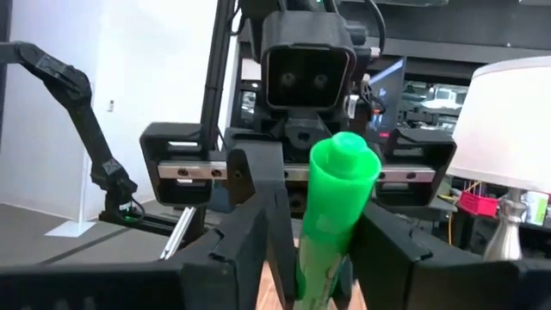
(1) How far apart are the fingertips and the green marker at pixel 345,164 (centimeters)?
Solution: That's about 4.3 cm.
